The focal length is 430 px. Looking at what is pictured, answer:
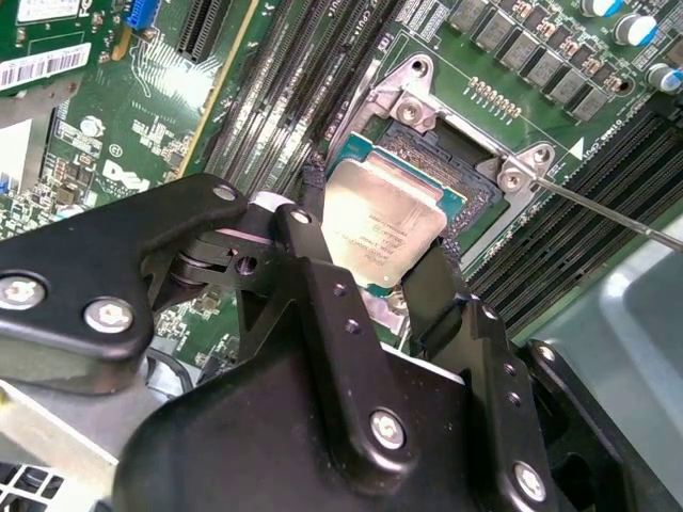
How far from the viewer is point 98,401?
0.060 m

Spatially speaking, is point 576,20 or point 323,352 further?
point 576,20

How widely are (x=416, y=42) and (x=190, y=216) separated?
0.314 feet

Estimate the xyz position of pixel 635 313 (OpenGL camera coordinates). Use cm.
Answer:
(11.7, -2.4, -16.6)

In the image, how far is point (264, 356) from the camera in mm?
72

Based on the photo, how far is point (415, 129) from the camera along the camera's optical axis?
151 mm

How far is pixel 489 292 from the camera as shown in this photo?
0.190 m

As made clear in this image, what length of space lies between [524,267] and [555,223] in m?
0.022

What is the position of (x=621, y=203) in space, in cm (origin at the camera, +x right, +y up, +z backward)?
(10.8, 2.0, -16.1)

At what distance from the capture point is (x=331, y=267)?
0.092m

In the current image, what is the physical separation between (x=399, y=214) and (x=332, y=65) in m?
0.055

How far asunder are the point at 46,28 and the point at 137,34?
5.0cm

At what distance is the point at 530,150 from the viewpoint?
0.503ft

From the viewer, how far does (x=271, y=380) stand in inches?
2.65

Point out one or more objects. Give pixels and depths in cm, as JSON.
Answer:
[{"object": "cpu", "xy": [376, 226], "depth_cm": 14.6}, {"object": "thin metal lever rod", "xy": [613, 216], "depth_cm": 12.1}]

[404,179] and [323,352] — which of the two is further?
[404,179]

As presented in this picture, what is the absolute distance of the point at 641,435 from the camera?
14.1cm

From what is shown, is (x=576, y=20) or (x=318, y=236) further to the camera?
(x=576, y=20)
